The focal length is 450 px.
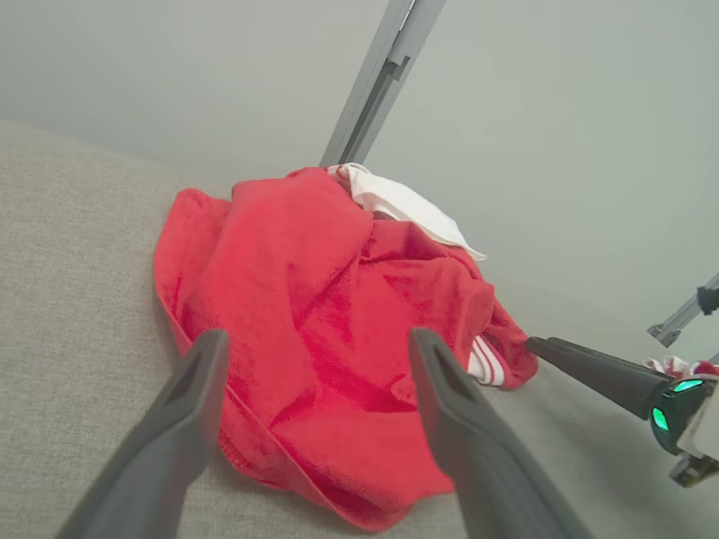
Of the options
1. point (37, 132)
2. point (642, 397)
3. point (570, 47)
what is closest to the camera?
point (642, 397)

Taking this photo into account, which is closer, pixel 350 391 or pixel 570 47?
pixel 350 391

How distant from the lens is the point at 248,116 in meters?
0.658

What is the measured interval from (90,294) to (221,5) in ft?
1.647

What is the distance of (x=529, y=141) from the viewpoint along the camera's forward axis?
79.9cm

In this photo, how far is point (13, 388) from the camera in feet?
0.505

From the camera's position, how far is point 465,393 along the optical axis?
85 mm

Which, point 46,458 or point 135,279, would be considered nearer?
point 46,458

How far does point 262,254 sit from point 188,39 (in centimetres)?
49.8

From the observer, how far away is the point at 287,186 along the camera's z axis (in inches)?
11.68

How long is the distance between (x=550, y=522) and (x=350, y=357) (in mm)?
178

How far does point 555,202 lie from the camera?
88.3 centimetres

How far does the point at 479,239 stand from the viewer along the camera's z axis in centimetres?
89.5

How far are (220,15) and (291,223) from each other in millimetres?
459

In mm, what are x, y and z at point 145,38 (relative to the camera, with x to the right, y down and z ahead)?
(-271, -292, 569)

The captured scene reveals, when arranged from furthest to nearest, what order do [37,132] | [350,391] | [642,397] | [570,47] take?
[570,47] > [37,132] > [642,397] > [350,391]

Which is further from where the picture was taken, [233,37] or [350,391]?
[233,37]

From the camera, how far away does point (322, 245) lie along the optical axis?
0.856 ft

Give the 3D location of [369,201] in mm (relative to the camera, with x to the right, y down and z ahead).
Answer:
(8, -53, 363)

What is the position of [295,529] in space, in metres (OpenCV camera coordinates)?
(-0.025, 0.100, 0.162)

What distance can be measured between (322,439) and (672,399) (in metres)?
0.203

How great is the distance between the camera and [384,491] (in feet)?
0.539

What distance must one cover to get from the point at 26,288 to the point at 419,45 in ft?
2.063
